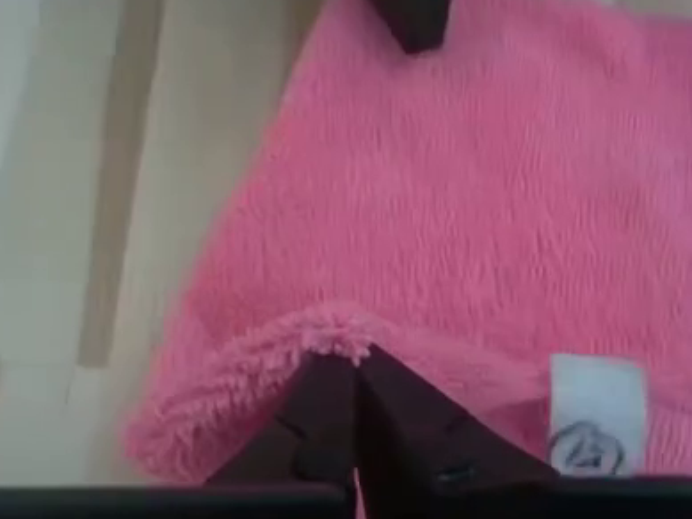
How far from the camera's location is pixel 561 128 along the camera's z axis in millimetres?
202

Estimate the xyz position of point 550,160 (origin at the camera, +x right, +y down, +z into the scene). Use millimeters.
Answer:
(66, -32, 196)

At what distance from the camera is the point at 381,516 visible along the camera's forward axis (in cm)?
8.0

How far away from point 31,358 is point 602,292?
0.16m

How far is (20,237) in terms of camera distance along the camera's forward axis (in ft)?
0.52

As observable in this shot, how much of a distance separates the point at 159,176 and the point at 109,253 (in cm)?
2.9

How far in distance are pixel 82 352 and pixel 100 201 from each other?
46 millimetres

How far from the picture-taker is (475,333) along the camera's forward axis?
166mm

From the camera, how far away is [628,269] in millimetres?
183

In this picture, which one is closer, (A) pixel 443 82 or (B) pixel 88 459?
(B) pixel 88 459

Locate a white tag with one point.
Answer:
[595,413]

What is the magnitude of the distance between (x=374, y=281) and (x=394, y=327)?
16 millimetres

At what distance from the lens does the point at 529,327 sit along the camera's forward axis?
0.558 feet

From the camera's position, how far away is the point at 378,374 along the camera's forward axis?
0.09 m

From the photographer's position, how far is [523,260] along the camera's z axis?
179mm

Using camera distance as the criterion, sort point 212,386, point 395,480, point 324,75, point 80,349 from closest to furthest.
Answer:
point 395,480
point 212,386
point 80,349
point 324,75

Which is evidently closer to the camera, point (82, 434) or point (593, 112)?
point (82, 434)

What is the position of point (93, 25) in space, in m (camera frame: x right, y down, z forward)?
(-0.088, -0.081, 0.192)
